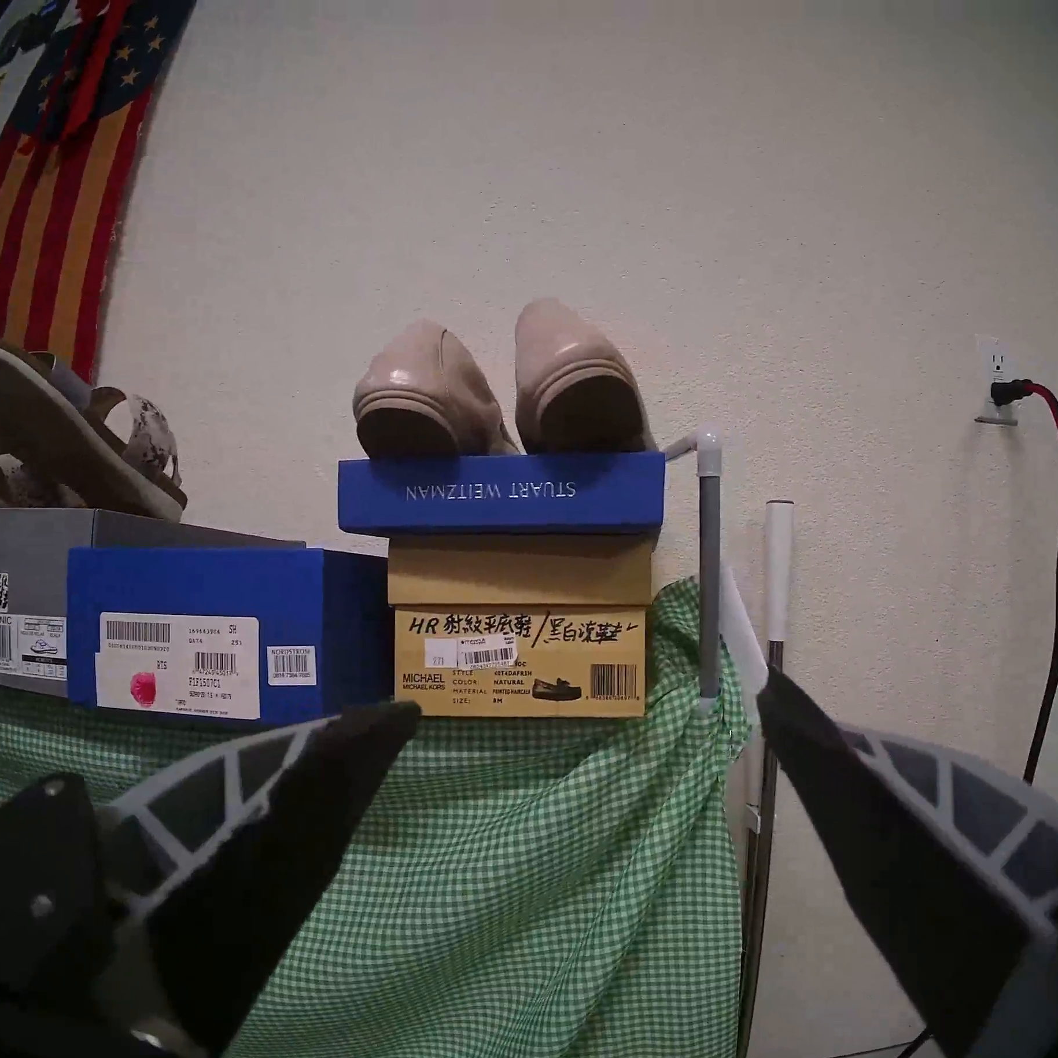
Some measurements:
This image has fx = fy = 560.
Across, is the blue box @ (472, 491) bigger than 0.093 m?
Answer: no
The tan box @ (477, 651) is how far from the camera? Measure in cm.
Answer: 30.8 cm
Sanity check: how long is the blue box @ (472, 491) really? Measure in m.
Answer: 0.165 m
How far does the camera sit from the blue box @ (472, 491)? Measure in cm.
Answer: 27.6 cm
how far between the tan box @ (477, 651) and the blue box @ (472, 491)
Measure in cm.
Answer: 9.0 cm
